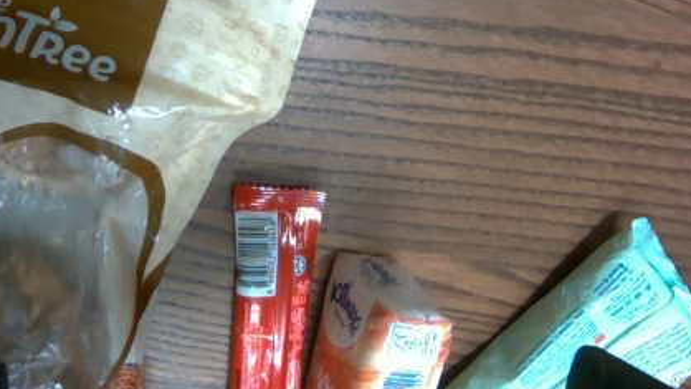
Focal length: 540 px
**Question:** Please report the distance between the lens and the spot at (185, 227).
**Answer:** approximately 19.3cm

**Question:** What distance is the spot at (501, 360) from the camera at?
**Answer:** approximately 24.6cm

**Question:** Depth of the spot at (37, 134) from the viewer?
**Answer:** approximately 14.4cm

**Question:** Give the 3D distance separating the spot at (185, 227) and the spot at (590, 111).
**Answer:** approximately 17.4cm

**Question:** From the camera's point of view, is the spot at (516, 105) more than 51cm away? True or false?
**Answer:** false

**Question:** Does the spot at (433, 364) appear deeper in the image than the spot at (667, 209)? True or false?
**Answer:** false

**Question:** please estimate depth for the spot at (590, 111)
**Answer:** approximately 23.9cm

